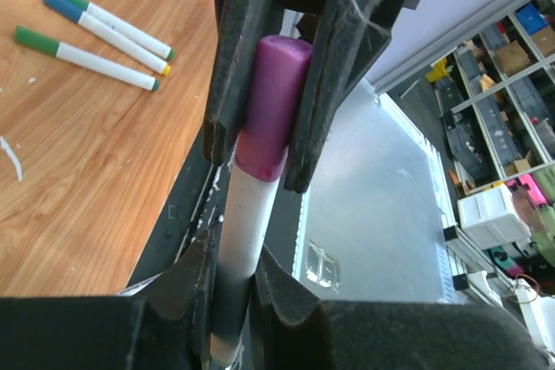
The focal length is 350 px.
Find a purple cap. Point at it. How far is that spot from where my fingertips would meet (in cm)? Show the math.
Where the fingertips would meet: at (232, 241), depth ~ 14.9 cm
Purple cap: at (283, 52), depth ~ 7.3 cm
Ahead = object depth - fingertip depth = 7.3 - 14.9 = -7.6 cm
Right of the fingertips ~ 1.1 cm
Down from the fingertips ~ -4.9 cm
Straight-line distance = sqrt(ahead**2 + right**2 + down**2) = sqrt((-7.6)**2 + 1.1**2 + (-4.9)**2) = 9.1 cm
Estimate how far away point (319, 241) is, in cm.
41.4
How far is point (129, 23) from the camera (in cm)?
36.2
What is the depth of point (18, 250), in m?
0.214
